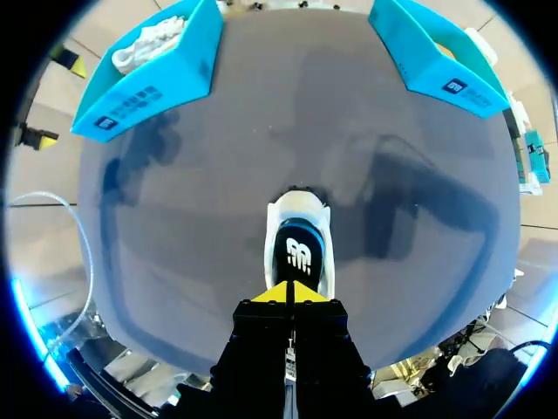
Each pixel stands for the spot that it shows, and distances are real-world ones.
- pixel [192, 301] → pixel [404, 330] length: 44.8 cm
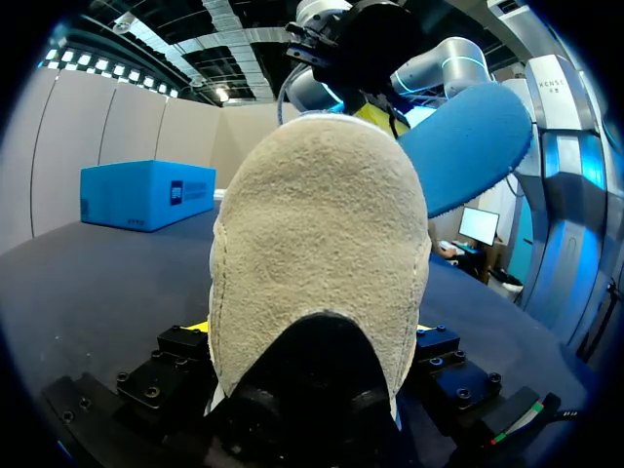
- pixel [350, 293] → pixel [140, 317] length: 16.9 cm
